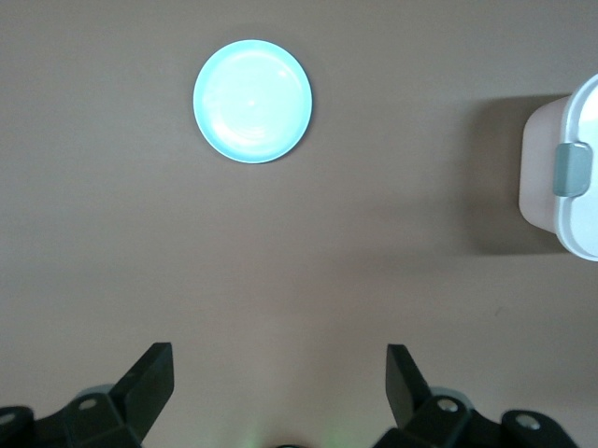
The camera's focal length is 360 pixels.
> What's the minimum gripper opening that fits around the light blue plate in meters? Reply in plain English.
Around 0.185 metres across.
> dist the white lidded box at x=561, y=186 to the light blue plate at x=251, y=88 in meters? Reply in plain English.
Approximately 0.453 metres.
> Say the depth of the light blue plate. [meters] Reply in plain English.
It's roughly 0.572 metres from the lens.
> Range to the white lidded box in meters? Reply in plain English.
0.444 metres or so.
